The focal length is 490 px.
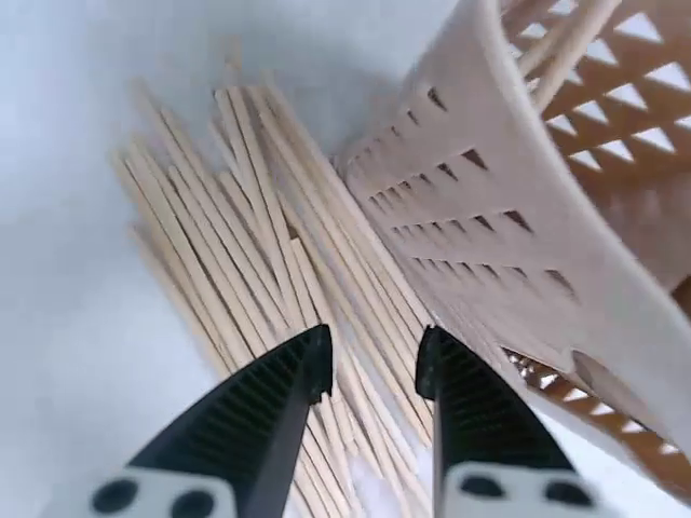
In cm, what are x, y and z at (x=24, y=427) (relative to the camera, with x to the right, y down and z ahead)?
(-14.0, 7.1, 20.4)

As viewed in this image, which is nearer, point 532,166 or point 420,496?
point 532,166

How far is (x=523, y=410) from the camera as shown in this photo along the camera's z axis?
9.6 centimetres

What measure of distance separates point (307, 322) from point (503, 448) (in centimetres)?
14.6

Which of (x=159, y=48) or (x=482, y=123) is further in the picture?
(x=159, y=48)

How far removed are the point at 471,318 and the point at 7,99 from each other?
0.685 feet

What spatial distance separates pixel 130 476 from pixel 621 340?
9.4 cm

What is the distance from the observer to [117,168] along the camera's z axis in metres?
0.208

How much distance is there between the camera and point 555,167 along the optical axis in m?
0.082

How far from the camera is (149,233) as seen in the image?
0.211m

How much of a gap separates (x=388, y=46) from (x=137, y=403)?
0.198m

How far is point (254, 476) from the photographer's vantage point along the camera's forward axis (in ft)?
0.261

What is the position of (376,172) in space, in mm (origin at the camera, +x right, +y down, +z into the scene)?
(7, -31, 173)

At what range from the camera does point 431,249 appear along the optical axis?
0.174m

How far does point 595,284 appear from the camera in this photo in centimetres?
9.5

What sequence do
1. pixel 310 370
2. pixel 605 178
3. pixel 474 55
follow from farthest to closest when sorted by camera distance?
pixel 605 178, pixel 310 370, pixel 474 55

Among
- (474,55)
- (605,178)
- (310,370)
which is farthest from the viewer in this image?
(605,178)

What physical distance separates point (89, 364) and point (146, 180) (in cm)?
8.2

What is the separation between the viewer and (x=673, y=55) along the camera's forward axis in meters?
0.129

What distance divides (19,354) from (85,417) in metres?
0.037

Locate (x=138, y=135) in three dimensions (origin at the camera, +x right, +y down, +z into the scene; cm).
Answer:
(-9.4, -5.3, 20.9)

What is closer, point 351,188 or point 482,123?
point 482,123

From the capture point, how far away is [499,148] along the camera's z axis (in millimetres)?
93
